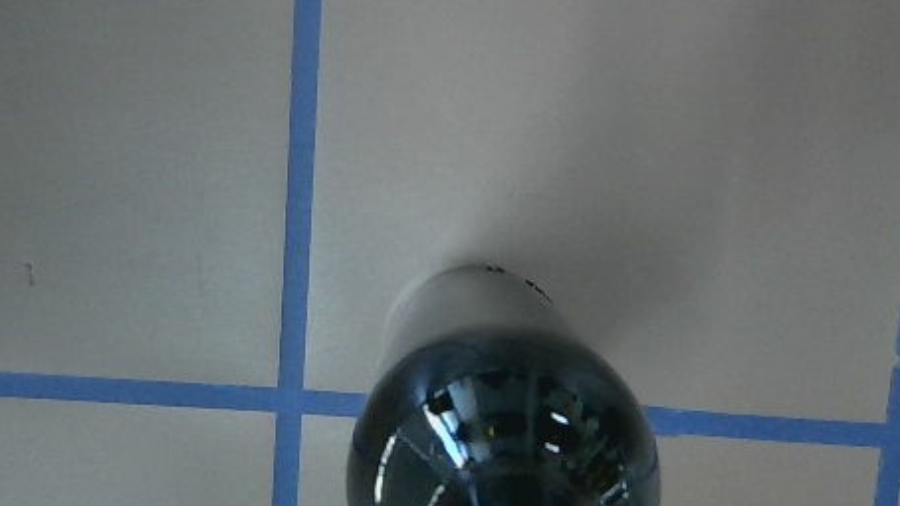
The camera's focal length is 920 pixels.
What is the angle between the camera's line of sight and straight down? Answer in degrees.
7

